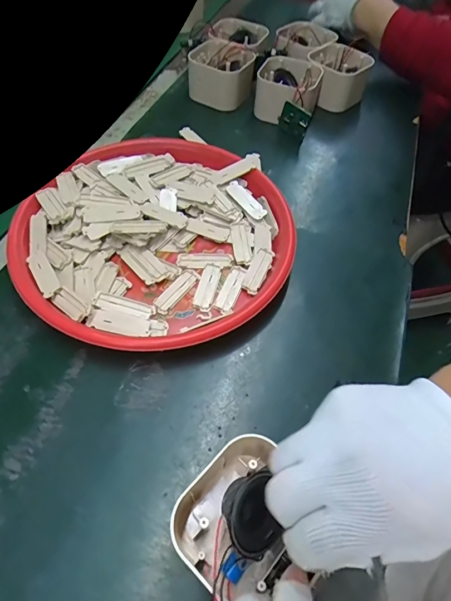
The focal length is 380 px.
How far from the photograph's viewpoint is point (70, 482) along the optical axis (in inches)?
11.53

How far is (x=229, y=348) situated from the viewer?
36.7 centimetres

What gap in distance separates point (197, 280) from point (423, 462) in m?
0.271

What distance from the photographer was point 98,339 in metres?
0.329

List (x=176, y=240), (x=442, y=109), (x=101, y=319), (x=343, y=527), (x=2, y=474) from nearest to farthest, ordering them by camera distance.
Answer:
(x=343, y=527)
(x=2, y=474)
(x=101, y=319)
(x=176, y=240)
(x=442, y=109)

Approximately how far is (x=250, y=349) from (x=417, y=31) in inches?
22.91

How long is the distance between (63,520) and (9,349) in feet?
0.519

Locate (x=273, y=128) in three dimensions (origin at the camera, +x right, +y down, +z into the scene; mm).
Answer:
(72, -257, 569)

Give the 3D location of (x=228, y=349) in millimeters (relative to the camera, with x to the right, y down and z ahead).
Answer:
(3, 47, 366)

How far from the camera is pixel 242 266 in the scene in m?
0.410

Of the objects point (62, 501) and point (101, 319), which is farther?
point (101, 319)

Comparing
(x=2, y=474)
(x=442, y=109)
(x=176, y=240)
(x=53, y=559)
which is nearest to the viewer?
(x=53, y=559)

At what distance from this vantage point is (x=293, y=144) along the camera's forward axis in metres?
0.560

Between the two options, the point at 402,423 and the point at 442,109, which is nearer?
the point at 402,423

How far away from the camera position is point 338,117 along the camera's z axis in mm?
607

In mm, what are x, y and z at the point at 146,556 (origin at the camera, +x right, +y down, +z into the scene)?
(-56, 181, 268)

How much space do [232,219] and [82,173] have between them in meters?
0.187

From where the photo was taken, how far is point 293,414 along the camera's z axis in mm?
335

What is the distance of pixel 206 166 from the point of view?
47.8 centimetres

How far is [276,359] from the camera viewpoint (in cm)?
36.5

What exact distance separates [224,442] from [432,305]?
1030 millimetres

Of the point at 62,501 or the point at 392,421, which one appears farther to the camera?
the point at 62,501

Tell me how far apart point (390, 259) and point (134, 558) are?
372 millimetres
